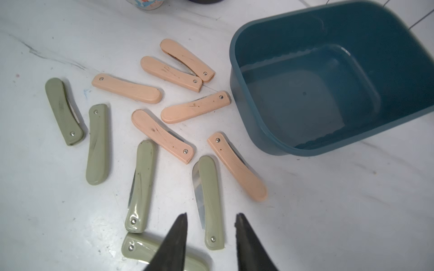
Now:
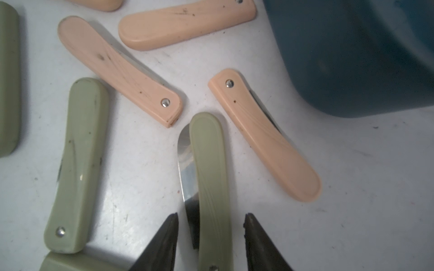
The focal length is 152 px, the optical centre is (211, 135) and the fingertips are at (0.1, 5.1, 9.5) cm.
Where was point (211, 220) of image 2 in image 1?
[211, 213]
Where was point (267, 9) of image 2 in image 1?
[235, 100]
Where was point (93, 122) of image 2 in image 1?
[149, 163]
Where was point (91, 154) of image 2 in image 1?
[149, 180]
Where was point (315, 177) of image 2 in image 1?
[264, 189]
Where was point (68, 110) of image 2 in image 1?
[137, 157]
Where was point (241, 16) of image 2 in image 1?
[222, 104]
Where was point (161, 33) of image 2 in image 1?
[182, 116]
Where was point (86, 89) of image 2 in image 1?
[146, 146]
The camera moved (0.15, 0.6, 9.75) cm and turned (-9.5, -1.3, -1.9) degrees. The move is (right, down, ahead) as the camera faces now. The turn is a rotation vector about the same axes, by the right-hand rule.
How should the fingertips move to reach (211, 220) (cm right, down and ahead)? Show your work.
In image 1: (211, 213)
Lens distortion: small, but non-square pixels can throw off triangulation
Depth ~ 9.3 cm
Right of the camera ~ 0.0 cm
Down from the camera ~ 4.8 cm
From the fingertips = (right, down, depth) - fingertips = (0.0, 4.8, 9.3) - (0.1, 5.1, 9.5) = (-0.1, -0.3, -0.2) cm
Between the fingers? yes
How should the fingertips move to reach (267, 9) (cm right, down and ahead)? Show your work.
In image 1: (235, 100)
Lens distortion: small
With the camera's turn undone = (235, 100) rotated by (9.5, 1.3, 1.9) degrees = (242, 73)
Parallax in y = 73 - 9 = 64 px
Pixels from centre = 73 - 135 = -62 px
Depth = (focal length * move down - pixels from centre * move ahead) / parallax = (152 * 0.6 - (-62) * 9.75) / 64 = (91.2 - (-604.5)) / 64 = 695.7 / 64 = 10.9 cm
Right of the camera ~ 4.1 cm
Down from the camera ~ -8.4 cm
From the fingertips = (right, down, depth) - fingertips = (4.1, -8.4, 10.9) - (0.1, 5.1, 9.5) = (4.0, -13.5, 1.4) cm
Between the fingers? no
